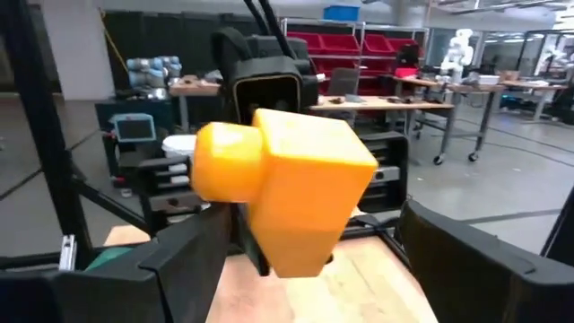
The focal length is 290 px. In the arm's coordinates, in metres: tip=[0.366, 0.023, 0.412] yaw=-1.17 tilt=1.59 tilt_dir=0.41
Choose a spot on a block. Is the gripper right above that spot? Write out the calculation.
Block: at (296, 194)
Where the gripper would land: (315, 212)
Gap right in the picture ~ -0.007 m
Gap up in the picture ~ -0.001 m
Picture right, in the arm's axes = (cos(yaw), sin(yaw)) = (cos(-1.17), sin(-1.17)) = (0.390, -0.921)
Picture up, in the arm's axes = (-sin(yaw), cos(yaw)) = (0.921, 0.390)
Move = gap right * picture right + gap up * picture up = -0.007 * (0.390, -0.921) + (-0.001) * (0.921, 0.390) = (-0.004, 0.006) m
New position = tip + move = (0.366, 0.023) + (-0.004, 0.006) = (0.362, 0.029) m
Length of the move = sqrt((-0.004)**2 + 0.006**2) = 0.007 m
Lined up (within 0.02 m)? 0.007 < 0.02, so yes
